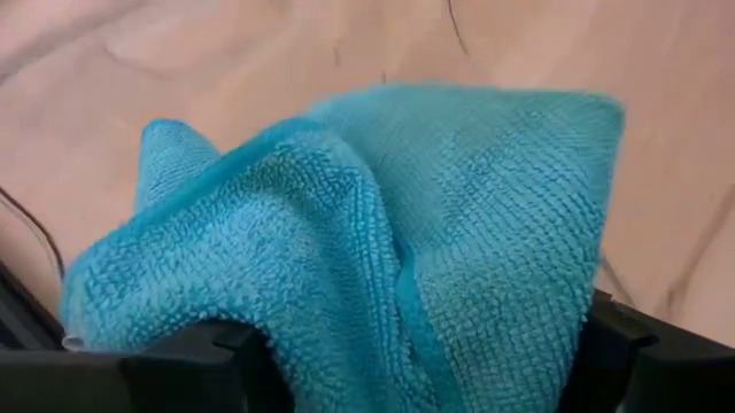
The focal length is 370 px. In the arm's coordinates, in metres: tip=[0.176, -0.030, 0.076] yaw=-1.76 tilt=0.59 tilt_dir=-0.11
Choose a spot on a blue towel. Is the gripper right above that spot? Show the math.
Blue towel: pixel (346, 228)
Spot straight below the gripper: (405, 275)
Error right in the image ~ -0.014 m
Error up in the image ~ 0.010 m
Image right, in the arm's axes = (cos(yaw), sin(yaw)) = (cos(-1.76), sin(-1.76)) = (-0.188, -0.982)
Image up, in the arm's axes = (-sin(yaw), cos(yaw)) = (0.982, -0.188)
Move = error right * image right + error up * image up = -0.014 * (-0.188, -0.982) + 0.010 * (0.982, -0.188) = (0.012, 0.012) m
Target = tip + move = (0.176, -0.030) + (0.012, 0.012) = (0.188, -0.018) m
Distance to move = sqrt(0.012**2 + 0.012**2) = 0.017 m
Lined up (within 0.02 m)? 0.017 < 0.02, so yes
